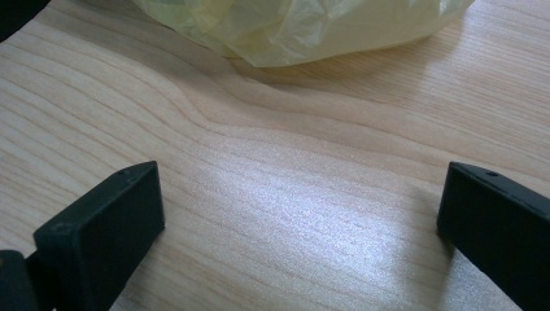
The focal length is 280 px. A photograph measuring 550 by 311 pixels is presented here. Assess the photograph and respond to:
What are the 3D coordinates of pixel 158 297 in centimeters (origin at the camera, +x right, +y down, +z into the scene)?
(-3.6, 4.5, 8.8)

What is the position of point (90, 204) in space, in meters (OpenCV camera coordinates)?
(-0.040, 0.011, 0.061)

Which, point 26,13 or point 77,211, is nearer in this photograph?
point 77,211

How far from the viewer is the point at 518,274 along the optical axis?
6.3 centimetres

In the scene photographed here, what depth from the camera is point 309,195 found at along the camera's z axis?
0.335ft

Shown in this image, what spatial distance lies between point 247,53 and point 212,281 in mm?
90

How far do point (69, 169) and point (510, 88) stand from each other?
18.6cm

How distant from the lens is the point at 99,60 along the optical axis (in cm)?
13.1

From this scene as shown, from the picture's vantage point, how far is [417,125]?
115mm

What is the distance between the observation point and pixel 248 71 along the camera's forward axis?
0.13 m

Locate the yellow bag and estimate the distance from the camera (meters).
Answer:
[305,25], 0.099 meters

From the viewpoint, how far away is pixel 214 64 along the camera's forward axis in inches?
5.12

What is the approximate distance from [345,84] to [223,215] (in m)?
0.08

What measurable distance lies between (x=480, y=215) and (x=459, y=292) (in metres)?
0.03

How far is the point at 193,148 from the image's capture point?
111mm

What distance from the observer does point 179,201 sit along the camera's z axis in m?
0.10

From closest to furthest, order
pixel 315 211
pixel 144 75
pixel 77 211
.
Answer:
pixel 77 211
pixel 315 211
pixel 144 75

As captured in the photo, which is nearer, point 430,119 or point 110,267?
point 110,267
